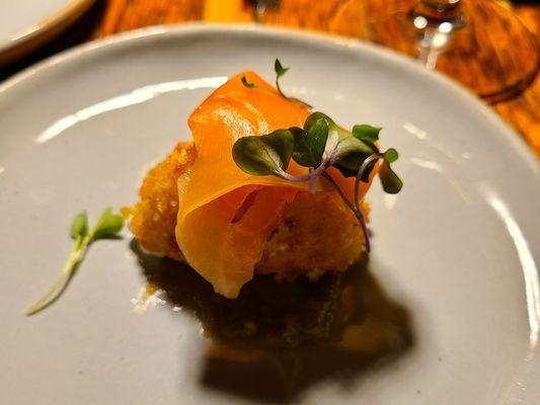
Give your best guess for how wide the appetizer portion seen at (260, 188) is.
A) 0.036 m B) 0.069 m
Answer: B)
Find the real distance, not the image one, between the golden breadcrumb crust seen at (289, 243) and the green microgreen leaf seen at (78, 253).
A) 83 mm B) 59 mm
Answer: B)
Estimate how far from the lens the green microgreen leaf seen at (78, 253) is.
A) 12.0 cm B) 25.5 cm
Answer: B)
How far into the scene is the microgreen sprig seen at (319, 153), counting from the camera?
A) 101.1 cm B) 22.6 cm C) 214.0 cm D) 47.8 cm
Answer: B)
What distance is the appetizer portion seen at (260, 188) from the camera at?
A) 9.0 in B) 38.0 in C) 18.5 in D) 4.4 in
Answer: A)
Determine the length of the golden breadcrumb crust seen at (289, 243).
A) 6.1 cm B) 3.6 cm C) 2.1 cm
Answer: A)
